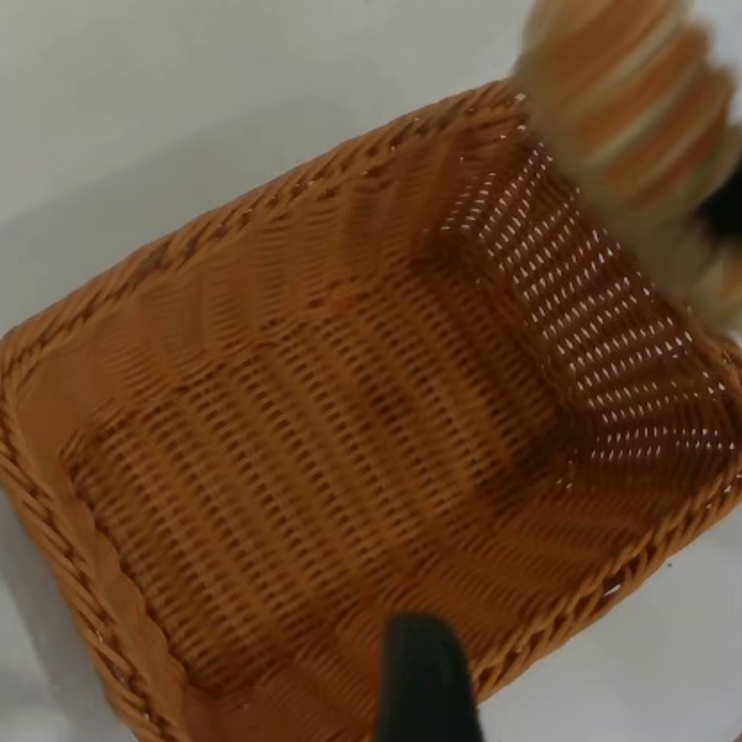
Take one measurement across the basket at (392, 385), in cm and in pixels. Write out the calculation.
True span ≈ 20.6 cm
Edges: (214, 211), (520, 671)
Apparent span = √((520 − 214)² + (671 − 211)²) = 552 px
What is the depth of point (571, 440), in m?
0.522
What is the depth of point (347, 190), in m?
0.442
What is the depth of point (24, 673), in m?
0.445
